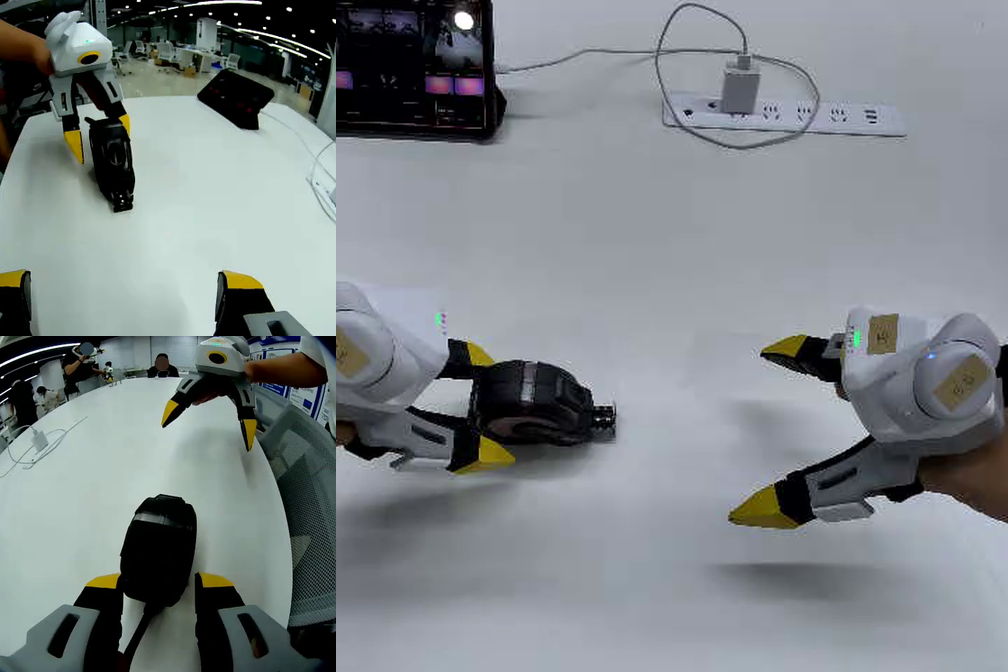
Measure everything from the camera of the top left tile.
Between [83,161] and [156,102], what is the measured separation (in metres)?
0.349

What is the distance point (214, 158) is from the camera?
333mm

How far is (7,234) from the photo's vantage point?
0.547 feet

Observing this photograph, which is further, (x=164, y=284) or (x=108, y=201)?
(x=108, y=201)

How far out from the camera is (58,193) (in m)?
0.238

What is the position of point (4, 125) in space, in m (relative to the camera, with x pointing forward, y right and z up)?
(0.750, -0.880, 0.258)

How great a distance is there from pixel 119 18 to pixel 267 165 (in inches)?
224.67

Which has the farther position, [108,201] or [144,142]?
[144,142]

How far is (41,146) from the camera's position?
325 millimetres

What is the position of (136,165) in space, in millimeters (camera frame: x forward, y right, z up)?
(307, -51, 4)

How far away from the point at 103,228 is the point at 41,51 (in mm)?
281

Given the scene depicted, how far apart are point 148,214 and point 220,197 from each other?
0.103 m

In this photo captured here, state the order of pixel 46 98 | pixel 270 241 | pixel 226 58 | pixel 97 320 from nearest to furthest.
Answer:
1. pixel 97 320
2. pixel 270 241
3. pixel 46 98
4. pixel 226 58

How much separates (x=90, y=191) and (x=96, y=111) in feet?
1.021

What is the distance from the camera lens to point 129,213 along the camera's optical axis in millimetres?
230

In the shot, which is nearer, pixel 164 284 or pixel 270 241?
pixel 164 284

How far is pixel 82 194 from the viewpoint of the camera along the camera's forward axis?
0.242 metres

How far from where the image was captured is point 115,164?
221mm

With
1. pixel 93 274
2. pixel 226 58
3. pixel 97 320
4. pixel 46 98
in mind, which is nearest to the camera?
pixel 97 320

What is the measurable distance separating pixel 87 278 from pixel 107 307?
1.48 inches

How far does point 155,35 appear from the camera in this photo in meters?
4.553

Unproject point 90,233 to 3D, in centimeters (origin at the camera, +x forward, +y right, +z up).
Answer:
(19.7, -8.7, -7.6)

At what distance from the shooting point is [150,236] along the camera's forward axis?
0.205 metres
